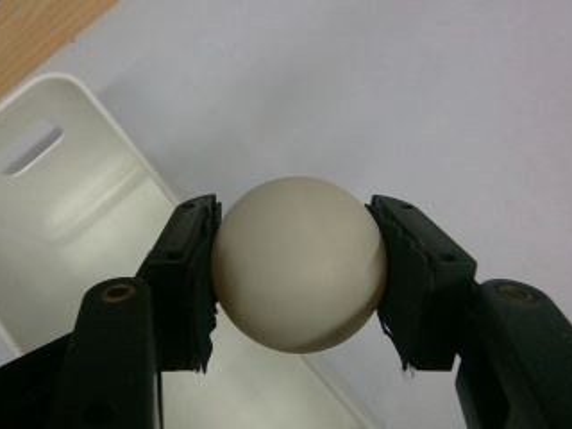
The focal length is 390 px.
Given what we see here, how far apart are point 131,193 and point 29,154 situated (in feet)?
0.28

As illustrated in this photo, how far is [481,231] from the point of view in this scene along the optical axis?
255 mm

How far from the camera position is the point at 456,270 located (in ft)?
0.24

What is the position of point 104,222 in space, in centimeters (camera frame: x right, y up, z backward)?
(-12.5, -0.5, -25.7)

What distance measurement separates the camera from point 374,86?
0.895 ft

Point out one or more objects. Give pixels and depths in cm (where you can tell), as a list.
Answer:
- smooth cream ball (297, 269)
- long white bin (31, 206): 23.3 cm

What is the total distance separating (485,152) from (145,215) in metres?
0.23

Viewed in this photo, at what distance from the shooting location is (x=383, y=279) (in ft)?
0.29

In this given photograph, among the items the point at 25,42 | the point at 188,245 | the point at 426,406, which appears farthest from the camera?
the point at 25,42

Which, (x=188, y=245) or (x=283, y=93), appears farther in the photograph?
(x=283, y=93)

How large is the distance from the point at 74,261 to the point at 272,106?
173mm

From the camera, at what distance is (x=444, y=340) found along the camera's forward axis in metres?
0.08

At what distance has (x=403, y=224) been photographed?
89mm

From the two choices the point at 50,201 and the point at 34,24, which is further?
the point at 34,24

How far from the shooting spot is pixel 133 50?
282 mm

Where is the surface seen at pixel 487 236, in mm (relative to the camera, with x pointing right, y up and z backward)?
(126, -14, -254)

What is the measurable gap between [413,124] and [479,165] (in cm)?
5.0

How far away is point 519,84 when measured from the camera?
0.888ft
